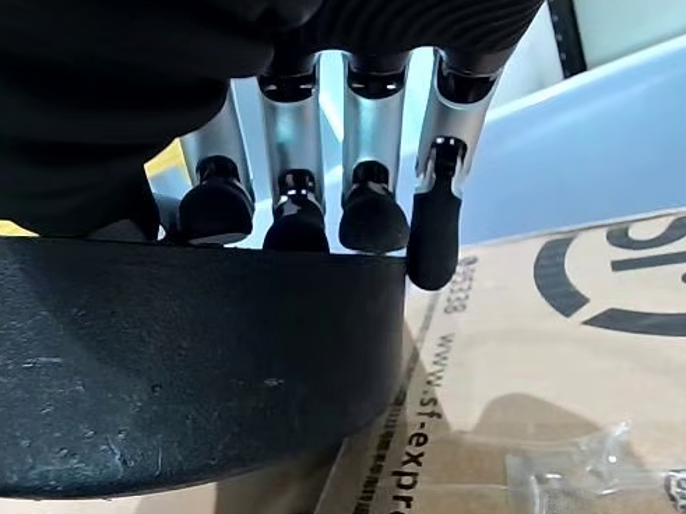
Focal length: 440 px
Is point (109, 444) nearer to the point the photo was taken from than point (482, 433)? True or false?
true
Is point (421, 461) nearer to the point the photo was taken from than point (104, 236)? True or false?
false
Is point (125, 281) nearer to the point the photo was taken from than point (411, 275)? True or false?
true
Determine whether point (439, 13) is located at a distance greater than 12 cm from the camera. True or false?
false
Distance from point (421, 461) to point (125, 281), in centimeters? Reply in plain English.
Point (125, 281) and point (421, 461) sit about 9 cm from each other.
